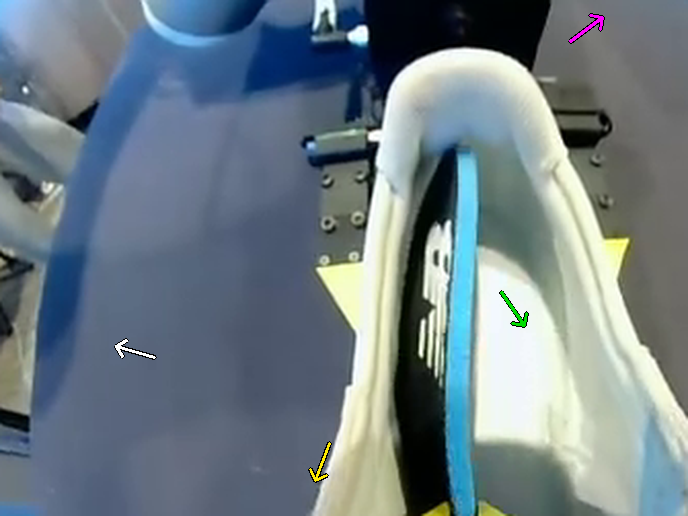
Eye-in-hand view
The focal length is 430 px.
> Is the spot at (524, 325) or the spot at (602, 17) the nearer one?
spot at (524, 325)
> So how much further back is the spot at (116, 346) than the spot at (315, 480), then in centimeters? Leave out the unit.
8
